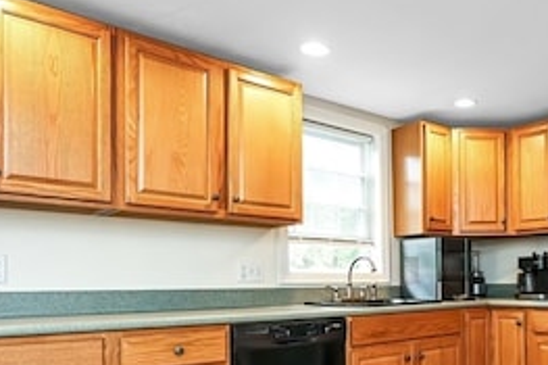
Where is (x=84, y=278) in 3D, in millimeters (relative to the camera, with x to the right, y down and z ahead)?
(-822, 466, 2774)

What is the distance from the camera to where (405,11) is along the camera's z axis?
2476 mm

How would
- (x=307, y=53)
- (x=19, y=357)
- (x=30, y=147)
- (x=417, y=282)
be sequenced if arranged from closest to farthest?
(x=19, y=357) → (x=30, y=147) → (x=307, y=53) → (x=417, y=282)

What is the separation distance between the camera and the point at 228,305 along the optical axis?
10.2ft

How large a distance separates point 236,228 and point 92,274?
767mm

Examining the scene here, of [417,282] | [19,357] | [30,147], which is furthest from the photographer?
[417,282]

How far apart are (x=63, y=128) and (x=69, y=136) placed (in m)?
0.04

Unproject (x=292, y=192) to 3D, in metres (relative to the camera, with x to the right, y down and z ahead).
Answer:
(0.13, 0.07, 3.06)

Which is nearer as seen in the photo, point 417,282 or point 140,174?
point 140,174

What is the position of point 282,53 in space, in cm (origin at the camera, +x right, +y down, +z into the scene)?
(9, -63, 303)

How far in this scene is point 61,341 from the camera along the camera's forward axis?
2.13m

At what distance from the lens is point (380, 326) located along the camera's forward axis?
2.89 meters

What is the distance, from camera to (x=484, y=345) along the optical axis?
333 centimetres

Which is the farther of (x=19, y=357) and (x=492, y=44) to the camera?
(x=492, y=44)

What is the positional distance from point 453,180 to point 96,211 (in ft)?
7.56

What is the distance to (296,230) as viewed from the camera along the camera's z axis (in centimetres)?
351

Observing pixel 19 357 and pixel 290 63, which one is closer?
pixel 19 357

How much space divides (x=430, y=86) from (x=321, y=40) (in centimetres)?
84

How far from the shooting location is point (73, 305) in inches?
106

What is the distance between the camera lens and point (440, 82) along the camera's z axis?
10.6 feet

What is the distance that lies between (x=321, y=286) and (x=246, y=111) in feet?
3.85

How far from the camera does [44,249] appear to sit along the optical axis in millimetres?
2726

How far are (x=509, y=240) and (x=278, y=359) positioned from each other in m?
2.39
